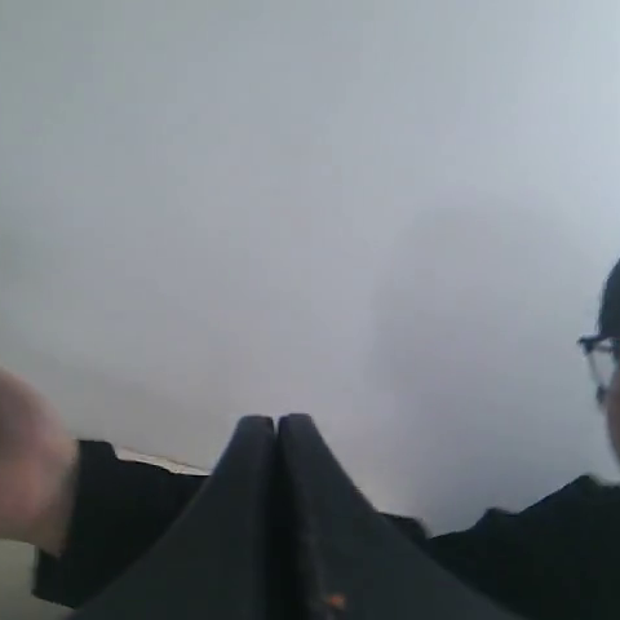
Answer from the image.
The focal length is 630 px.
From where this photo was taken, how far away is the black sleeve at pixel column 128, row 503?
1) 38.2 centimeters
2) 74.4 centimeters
1

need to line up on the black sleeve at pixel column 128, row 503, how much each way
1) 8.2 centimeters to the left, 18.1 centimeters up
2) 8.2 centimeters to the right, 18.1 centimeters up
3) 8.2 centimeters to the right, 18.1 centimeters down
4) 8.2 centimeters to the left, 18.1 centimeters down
4

